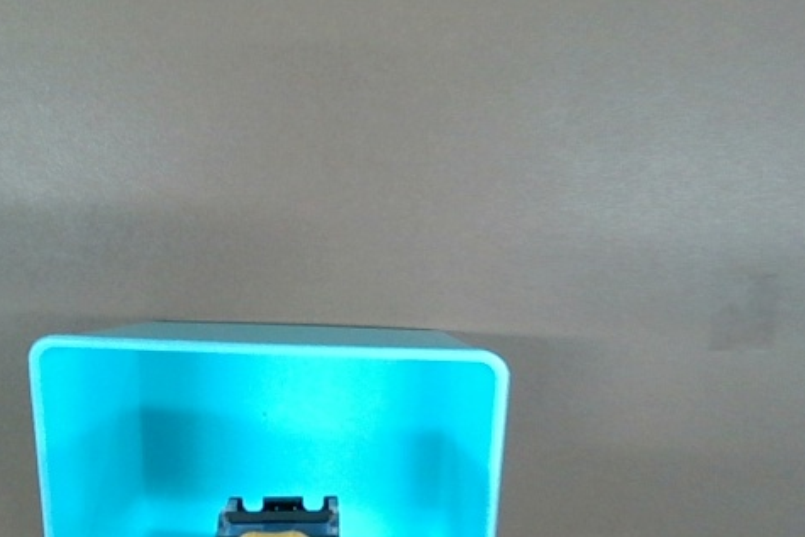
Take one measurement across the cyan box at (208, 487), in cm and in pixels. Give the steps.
Real size ≈ 14.2 cm
Edges: (40, 479), (497, 501)
Apparent size = √((497 - 40)² + (501 - 479)²) = 458 px
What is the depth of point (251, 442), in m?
0.276
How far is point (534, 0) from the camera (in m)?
0.233
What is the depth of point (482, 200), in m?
0.249
